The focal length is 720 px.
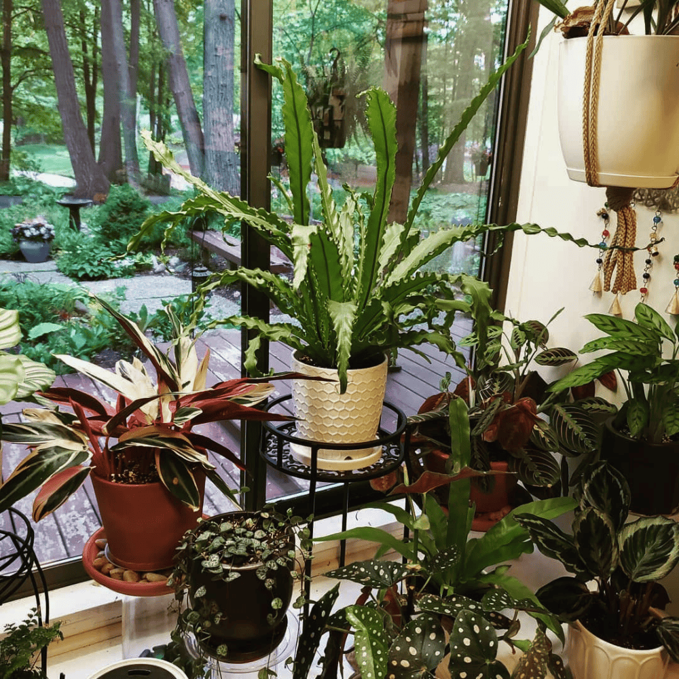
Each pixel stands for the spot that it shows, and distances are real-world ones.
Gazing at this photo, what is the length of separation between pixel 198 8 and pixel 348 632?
1338 millimetres

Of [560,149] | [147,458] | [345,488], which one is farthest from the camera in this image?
[560,149]

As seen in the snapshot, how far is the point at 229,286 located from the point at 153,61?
1.79ft

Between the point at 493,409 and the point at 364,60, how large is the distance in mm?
941

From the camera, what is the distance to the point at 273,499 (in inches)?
78.2

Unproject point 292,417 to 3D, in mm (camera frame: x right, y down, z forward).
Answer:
(-94, 155, 1429)

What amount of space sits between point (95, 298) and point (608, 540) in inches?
43.1

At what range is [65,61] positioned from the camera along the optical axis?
1466 mm

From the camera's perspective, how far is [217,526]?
4.44 feet

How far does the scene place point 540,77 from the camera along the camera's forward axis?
2.02 m

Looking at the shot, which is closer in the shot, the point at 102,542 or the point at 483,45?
the point at 102,542

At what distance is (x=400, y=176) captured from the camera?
79.0 inches

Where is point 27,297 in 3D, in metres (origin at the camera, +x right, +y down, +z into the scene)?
(-0.67, -0.09, 1.54)

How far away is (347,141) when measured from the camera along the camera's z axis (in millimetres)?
1865

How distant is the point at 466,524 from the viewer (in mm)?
1584

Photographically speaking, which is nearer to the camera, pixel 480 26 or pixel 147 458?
pixel 147 458

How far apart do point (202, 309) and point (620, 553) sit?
1081 millimetres

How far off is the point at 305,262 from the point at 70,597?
1035 mm

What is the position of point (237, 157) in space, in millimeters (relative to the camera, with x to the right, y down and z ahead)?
(-244, -433, 1707)

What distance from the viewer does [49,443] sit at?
3.94 feet

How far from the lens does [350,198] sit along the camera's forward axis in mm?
1604

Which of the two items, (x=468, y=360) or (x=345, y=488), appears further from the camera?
(x=468, y=360)

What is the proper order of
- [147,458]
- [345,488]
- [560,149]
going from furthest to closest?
1. [560,149]
2. [345,488]
3. [147,458]
